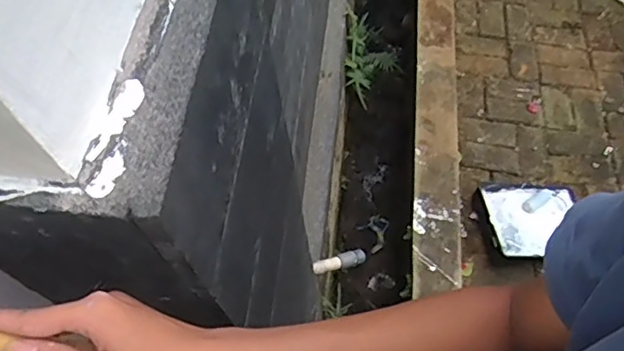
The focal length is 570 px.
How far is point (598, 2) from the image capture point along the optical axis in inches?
95.58

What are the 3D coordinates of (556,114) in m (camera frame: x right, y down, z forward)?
(0.903, -0.226, 2.107)

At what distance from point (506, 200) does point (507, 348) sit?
153.8 cm

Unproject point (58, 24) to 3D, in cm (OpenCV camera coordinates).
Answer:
(-14.8, -8.8, 33.2)

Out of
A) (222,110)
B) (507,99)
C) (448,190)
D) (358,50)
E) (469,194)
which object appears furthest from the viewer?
(358,50)

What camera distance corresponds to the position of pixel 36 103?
0.316m

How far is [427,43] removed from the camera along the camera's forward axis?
2.040 meters

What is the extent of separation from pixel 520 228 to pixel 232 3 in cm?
157.0

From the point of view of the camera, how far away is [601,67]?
221.3 centimetres

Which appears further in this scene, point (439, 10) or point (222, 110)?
point (439, 10)

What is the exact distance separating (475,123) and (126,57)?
1805 millimetres

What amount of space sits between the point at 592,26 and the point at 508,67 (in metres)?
0.468

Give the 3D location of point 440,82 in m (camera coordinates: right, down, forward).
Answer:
(0.435, -0.317, 1.937)

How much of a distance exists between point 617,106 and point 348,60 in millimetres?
1014

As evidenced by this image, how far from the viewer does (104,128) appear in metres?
0.381

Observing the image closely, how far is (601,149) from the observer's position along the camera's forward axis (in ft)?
6.609

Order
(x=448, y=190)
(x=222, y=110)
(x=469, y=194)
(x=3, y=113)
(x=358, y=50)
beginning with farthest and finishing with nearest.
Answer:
1. (x=358, y=50)
2. (x=469, y=194)
3. (x=448, y=190)
4. (x=222, y=110)
5. (x=3, y=113)

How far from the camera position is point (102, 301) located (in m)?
0.348

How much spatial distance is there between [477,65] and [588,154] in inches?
20.50

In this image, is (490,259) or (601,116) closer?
(490,259)

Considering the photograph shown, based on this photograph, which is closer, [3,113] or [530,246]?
[3,113]

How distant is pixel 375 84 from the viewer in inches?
105.94

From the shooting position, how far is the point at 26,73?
12.01 inches
